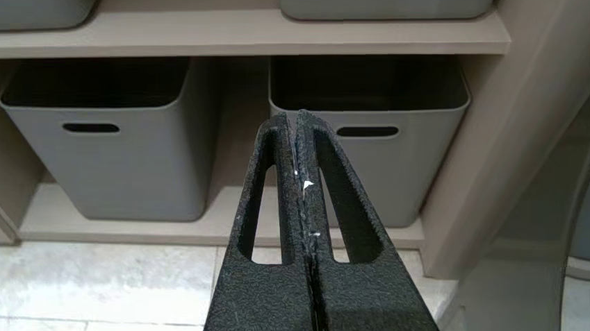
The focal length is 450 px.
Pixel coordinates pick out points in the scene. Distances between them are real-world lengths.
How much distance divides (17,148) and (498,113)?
0.774 m

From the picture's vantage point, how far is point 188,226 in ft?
2.681

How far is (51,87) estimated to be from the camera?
682 millimetres

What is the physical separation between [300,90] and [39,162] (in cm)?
53.5

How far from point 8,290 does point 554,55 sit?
88.3 centimetres

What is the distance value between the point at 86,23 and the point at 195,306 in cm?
48.9

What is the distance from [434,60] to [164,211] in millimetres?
510

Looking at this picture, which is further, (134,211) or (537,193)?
(134,211)

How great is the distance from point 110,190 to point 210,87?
247 mm

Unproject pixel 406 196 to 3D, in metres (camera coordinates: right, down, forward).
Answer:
(0.174, 0.048, 0.739)

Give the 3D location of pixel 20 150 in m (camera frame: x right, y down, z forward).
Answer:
(-0.509, -0.026, 0.788)

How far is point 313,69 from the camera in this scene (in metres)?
0.833

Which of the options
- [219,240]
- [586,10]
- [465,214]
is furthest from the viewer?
[219,240]

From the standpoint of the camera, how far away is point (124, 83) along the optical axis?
2.825 ft

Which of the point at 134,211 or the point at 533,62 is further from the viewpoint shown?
the point at 134,211

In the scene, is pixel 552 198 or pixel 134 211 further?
pixel 134 211

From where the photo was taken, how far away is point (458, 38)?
1.620ft

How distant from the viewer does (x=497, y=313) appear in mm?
523

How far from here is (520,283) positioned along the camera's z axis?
1.549 ft

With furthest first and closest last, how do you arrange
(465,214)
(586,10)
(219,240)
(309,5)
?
(219,240) > (465,214) > (309,5) > (586,10)

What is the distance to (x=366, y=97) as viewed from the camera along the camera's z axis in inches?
34.08

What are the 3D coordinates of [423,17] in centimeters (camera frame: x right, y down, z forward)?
(13.9, -16.3, 49.8)

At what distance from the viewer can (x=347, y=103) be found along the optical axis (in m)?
0.864
